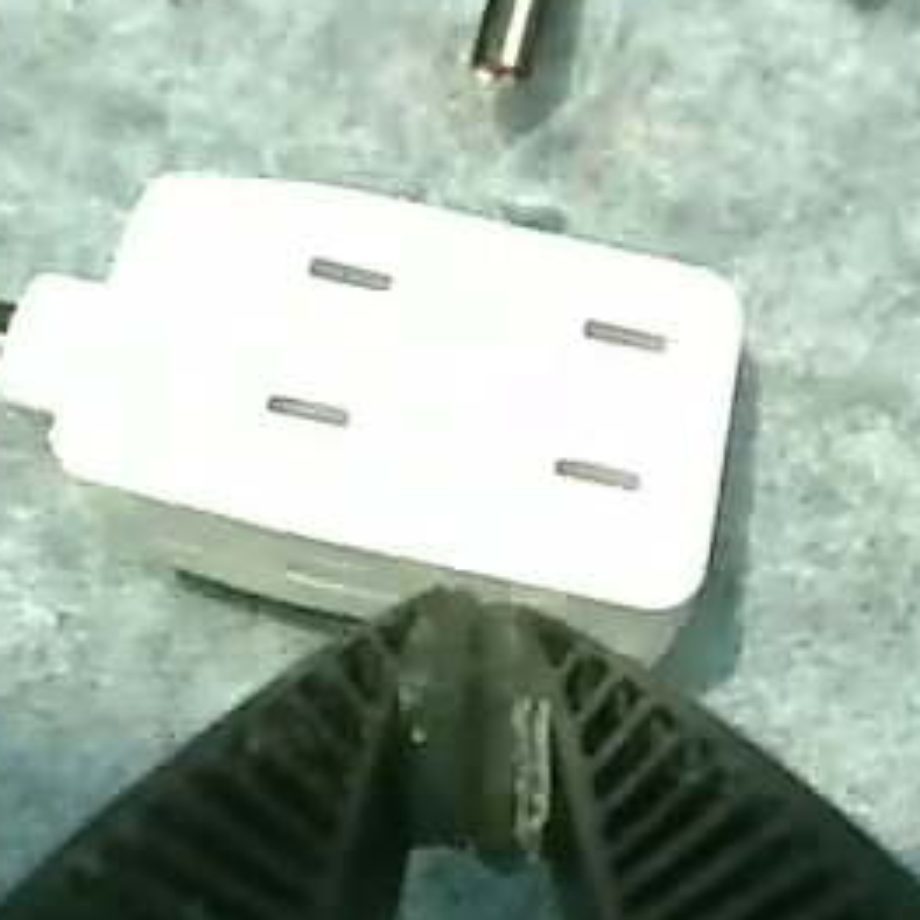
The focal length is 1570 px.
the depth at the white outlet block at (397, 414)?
0.126 metres
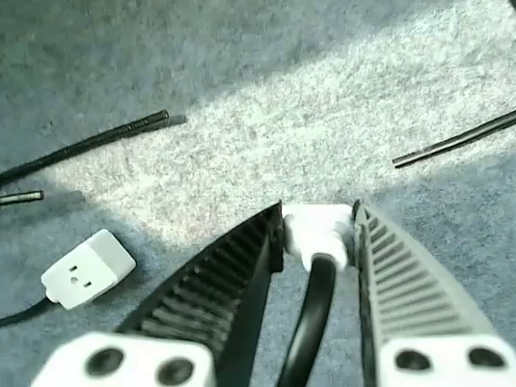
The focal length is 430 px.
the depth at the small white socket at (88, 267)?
0.239 metres
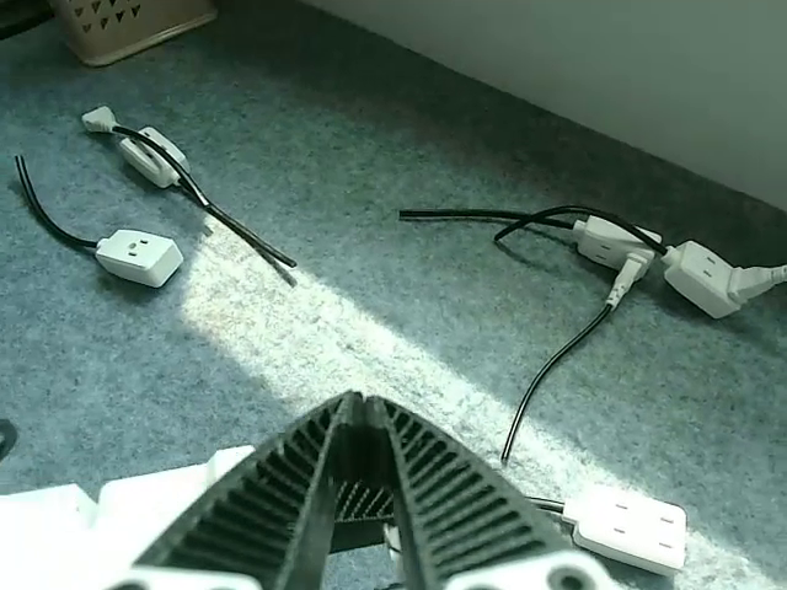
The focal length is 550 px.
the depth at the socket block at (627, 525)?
0.280 metres
